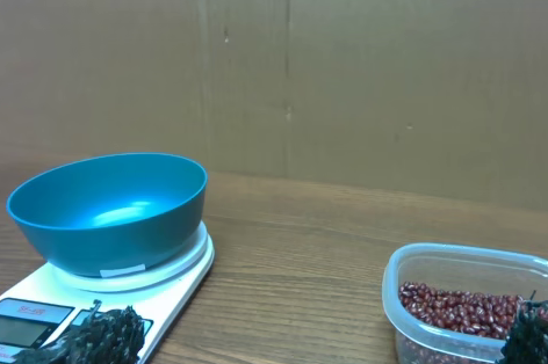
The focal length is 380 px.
Q: Along the gripper's forward direction, how far do the fingertips have left to the white scale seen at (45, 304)? Answer in a sentence.
A: The remaining forward travel before the fingers are even with the white scale is 180 mm.
Q: Which way is the white scale from the gripper, left or right? Answer in a sentence.
A: Horizontally, the white scale is offset from the gripper to the left.
